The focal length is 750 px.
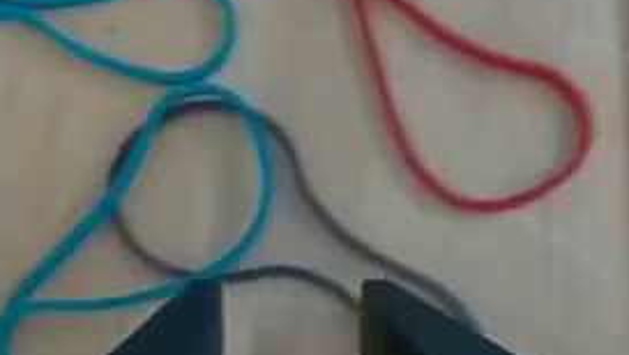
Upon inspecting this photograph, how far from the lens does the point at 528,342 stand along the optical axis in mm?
147

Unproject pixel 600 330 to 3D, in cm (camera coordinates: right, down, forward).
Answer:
(5.4, 2.9, 14.7)

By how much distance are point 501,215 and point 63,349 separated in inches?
3.60

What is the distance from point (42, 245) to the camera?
5.97 inches

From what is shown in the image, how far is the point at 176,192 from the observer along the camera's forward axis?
0.509ft

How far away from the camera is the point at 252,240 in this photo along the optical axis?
0.499 feet

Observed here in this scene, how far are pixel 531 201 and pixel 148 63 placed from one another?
0.086 m

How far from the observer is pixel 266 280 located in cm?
15.0

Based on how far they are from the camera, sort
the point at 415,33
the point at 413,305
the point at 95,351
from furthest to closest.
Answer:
the point at 415,33 → the point at 95,351 → the point at 413,305

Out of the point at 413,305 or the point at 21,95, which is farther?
the point at 21,95

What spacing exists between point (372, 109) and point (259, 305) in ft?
0.155

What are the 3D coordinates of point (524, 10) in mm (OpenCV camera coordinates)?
(44, -36, 167)

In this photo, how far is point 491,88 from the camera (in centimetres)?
16.2

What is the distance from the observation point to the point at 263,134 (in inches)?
6.25

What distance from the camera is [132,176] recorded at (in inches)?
6.14

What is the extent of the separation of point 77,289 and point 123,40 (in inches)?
2.22
